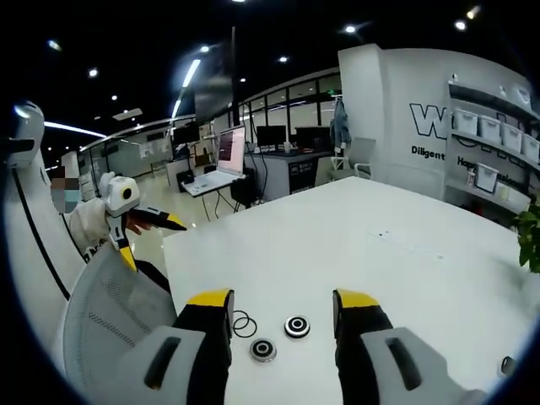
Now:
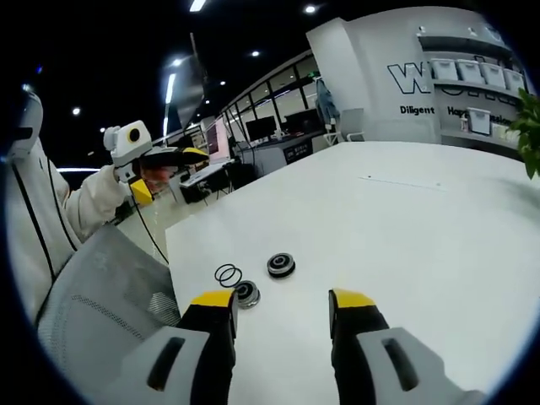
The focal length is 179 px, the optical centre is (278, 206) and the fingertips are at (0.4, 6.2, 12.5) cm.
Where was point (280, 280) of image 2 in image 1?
[296, 341]
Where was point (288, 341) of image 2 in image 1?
[302, 392]
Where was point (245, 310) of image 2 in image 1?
[263, 363]
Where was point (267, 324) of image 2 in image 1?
[282, 379]
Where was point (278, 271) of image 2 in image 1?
[296, 333]
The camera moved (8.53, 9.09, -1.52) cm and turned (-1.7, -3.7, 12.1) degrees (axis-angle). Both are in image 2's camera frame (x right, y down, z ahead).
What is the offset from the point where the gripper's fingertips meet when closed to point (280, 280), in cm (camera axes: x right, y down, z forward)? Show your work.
In image 1: (296, 341)
Lens distortion: too large to triangulate
Depth ≈ 25.4 cm
Right of the camera ≈ 0.2 cm
Down from the camera ≈ 11.1 cm
Offset = (right, down, depth) - fingertips = (0.2, 11.1, 25.4) - (0.4, 6.2, 12.5) = (-0.2, 4.9, 12.9) cm
Would the fingertips close on that exact spot? no
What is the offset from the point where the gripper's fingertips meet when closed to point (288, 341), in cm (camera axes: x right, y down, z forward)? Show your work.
In image 1: (302, 392)
Lens distortion: too large to triangulate
Depth ≈ 16.0 cm
Right of the camera ≈ 1.1 cm
Down from the camera ≈ 15.2 cm
Offset = (right, down, depth) - fingertips = (1.1, 15.2, 16.0) - (0.4, 6.2, 12.5) = (0.7, 9.0, 3.5) cm
Would the fingertips close on that exact spot? no
